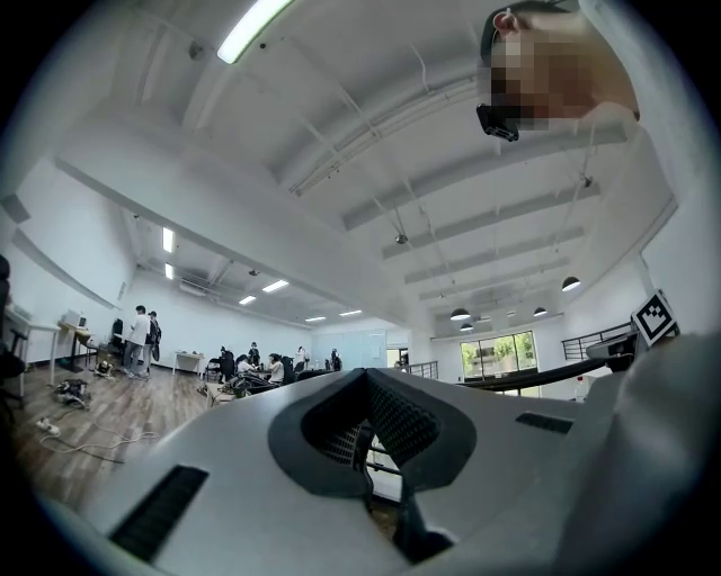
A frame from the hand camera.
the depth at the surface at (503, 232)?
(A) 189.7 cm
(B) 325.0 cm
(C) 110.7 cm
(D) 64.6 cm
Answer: B
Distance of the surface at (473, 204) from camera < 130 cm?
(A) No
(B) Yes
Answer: A
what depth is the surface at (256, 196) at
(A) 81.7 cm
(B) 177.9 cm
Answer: B
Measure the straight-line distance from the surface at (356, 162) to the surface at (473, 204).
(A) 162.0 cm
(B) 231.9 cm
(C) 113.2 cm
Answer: B
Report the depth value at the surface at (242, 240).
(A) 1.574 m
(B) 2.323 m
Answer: A
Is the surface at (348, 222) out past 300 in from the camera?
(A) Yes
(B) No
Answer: B
